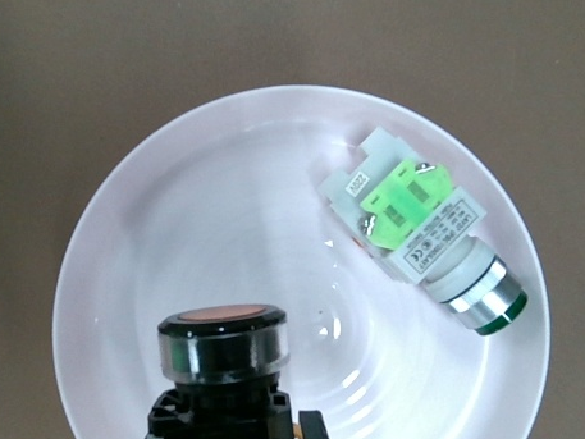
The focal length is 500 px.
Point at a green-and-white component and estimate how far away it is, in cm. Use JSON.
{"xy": [423, 231], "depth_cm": 17.3}
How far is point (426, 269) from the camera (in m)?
0.173
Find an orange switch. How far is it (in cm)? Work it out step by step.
Pixel: (222, 369)
Opposite edges: (162, 438), (293, 427)
Span in the image = √((293 − 162)² + (438 − 427)²) = 131 px
True span ≈ 3.4 cm
Depth = focal length × true span / span in the image = 500 × 3.4 / 131 = 13.0 cm
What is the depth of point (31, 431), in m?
0.204
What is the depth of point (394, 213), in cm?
17.4
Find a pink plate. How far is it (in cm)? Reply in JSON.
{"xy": [182, 241], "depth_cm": 19.9}
